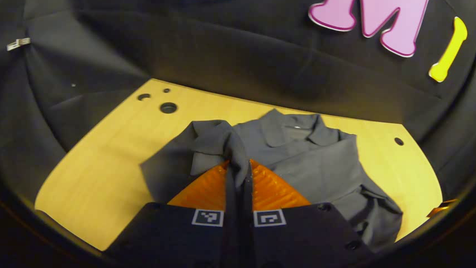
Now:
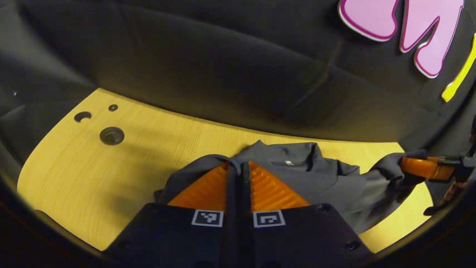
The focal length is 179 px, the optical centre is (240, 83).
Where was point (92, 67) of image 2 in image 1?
[149, 62]
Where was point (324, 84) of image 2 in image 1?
[312, 64]
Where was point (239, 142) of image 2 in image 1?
[260, 113]
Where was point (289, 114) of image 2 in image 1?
[293, 88]
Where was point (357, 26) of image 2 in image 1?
[323, 23]
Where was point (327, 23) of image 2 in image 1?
[304, 23]
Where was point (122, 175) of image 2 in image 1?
[175, 133]
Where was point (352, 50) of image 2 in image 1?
[325, 39]
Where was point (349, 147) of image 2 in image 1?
[350, 120]
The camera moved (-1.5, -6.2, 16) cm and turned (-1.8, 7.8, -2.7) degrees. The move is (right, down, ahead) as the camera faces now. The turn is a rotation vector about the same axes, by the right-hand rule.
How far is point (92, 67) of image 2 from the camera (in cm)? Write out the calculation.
In image 1: (149, 62)
Lens distortion: too large to triangulate
Estimated depth ~ 28.7 cm
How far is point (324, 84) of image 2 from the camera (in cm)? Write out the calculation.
In image 1: (312, 64)
Lens distortion: too large to triangulate
Estimated depth ~ 26.5 cm
